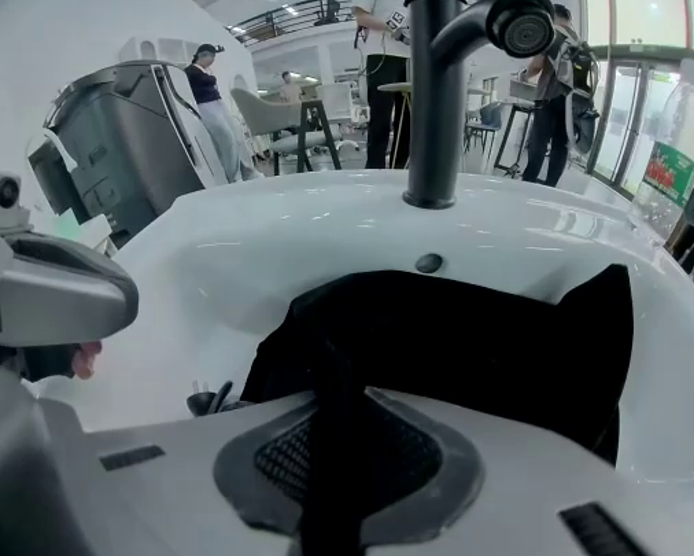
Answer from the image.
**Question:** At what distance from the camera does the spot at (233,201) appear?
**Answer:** 20.9 cm

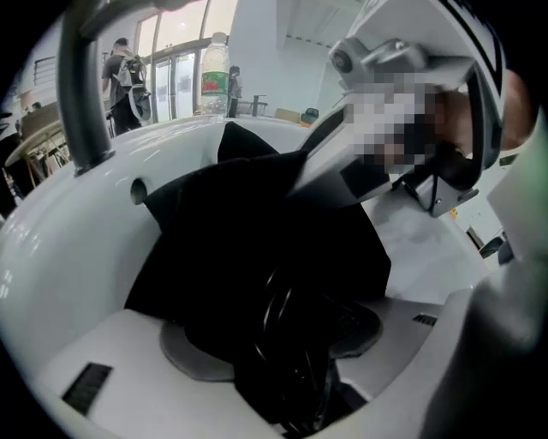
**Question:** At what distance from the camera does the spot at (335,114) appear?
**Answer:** 6.6 cm

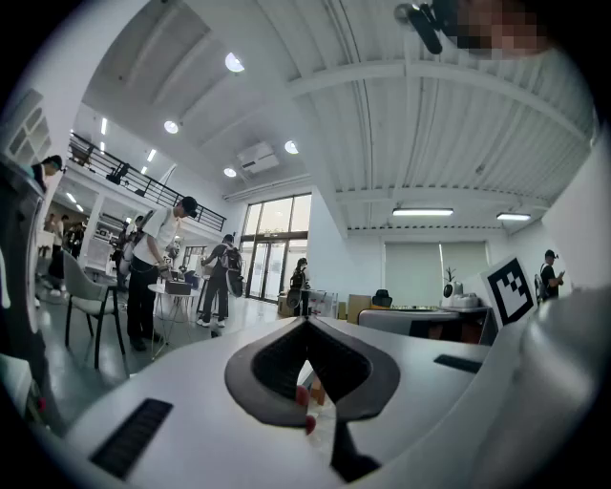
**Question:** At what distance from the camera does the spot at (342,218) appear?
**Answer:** 323.7 cm

